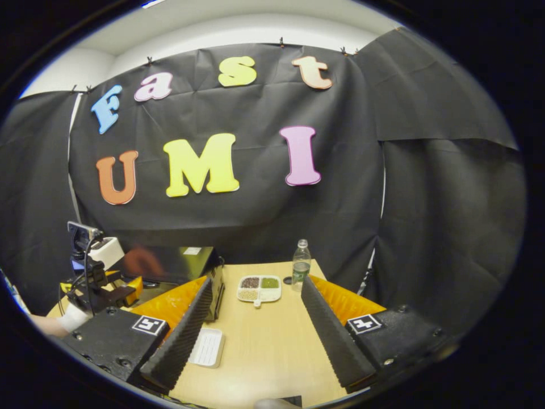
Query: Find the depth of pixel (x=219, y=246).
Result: 79.7 centimetres.
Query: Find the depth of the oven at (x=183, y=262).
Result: 46.4 centimetres.
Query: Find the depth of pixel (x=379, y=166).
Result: 76.7 centimetres.
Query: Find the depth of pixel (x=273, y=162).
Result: 75.3 centimetres.
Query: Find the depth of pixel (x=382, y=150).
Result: 75.8 centimetres.
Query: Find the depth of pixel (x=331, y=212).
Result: 81.8 centimetres.
